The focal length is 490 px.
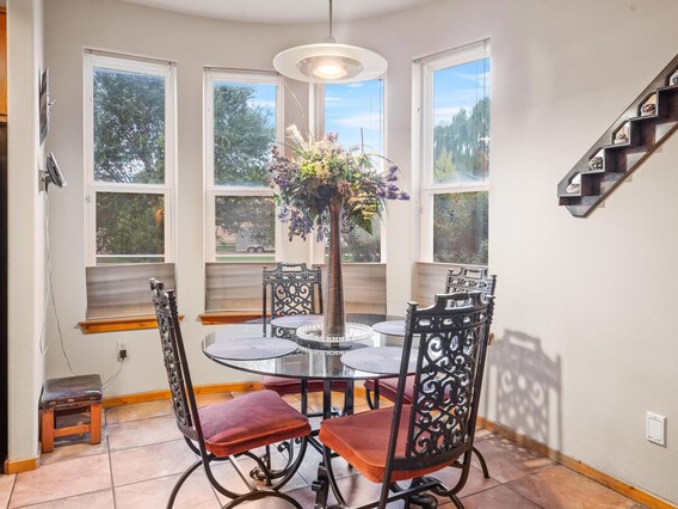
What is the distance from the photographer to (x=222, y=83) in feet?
13.0

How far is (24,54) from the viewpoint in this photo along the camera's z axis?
2.57 meters

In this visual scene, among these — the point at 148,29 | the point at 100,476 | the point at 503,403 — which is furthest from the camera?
the point at 148,29

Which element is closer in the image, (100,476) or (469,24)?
(100,476)

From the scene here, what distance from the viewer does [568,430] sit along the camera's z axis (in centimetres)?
266

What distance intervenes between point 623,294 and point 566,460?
988 millimetres

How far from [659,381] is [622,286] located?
0.46 meters

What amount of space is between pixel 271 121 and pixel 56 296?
206cm

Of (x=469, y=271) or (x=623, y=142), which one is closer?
(x=623, y=142)

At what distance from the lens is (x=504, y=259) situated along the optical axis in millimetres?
3065

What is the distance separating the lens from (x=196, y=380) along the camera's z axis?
154 inches

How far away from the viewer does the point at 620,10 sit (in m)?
2.38

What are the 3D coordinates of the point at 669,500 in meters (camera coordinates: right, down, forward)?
(1.50, 1.11, 2.21)

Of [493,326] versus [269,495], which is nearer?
[269,495]

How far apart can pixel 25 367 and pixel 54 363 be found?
2.89 ft

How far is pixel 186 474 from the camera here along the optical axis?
7.03 feet

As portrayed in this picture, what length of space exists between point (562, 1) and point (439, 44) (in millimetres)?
981

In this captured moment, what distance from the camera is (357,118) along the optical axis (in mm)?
3978

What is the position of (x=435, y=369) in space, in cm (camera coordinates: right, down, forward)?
(34, 40, 171)

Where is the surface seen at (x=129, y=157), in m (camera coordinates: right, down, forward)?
(-1.58, -0.73, 3.73)

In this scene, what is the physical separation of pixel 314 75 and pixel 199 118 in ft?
5.23

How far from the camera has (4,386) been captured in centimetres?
274

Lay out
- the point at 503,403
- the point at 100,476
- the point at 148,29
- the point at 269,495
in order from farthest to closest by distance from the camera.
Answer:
1. the point at 148,29
2. the point at 503,403
3. the point at 100,476
4. the point at 269,495
